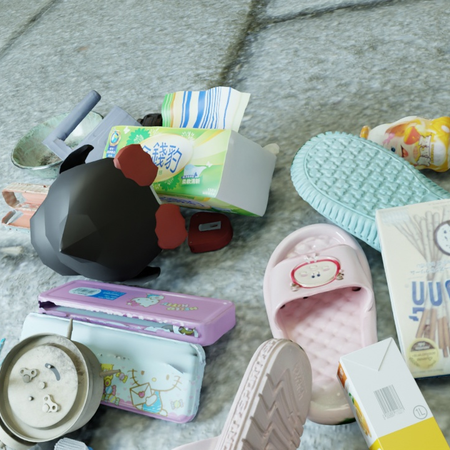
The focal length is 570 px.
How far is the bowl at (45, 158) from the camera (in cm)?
91.2
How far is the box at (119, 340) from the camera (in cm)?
57.2
